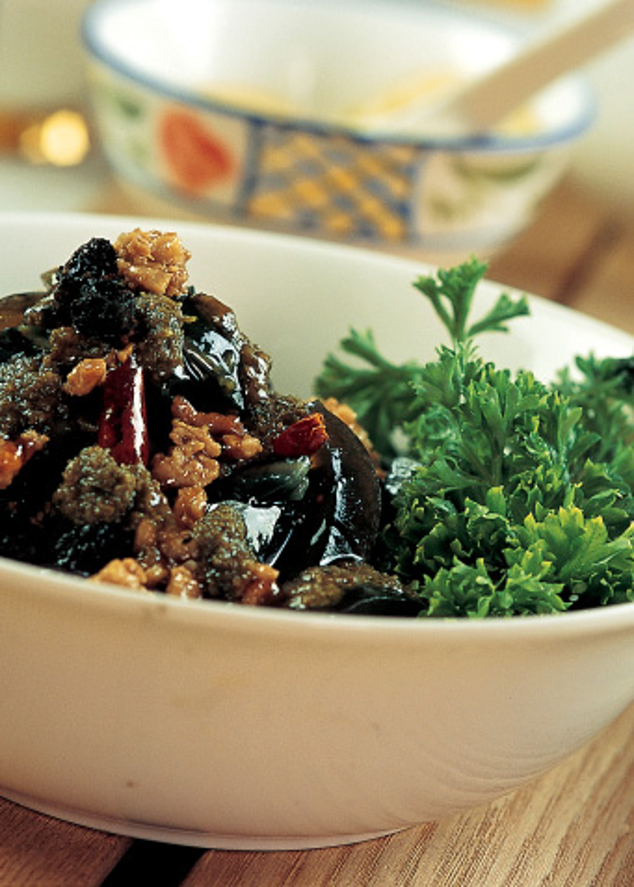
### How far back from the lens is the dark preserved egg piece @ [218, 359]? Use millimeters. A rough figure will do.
Around 476 millimetres.

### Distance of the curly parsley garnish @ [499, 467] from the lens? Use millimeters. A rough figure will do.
Around 490 millimetres.

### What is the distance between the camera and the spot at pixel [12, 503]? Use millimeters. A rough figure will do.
Around 454 millimetres.

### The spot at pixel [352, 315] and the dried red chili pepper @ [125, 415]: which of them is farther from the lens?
The spot at pixel [352, 315].

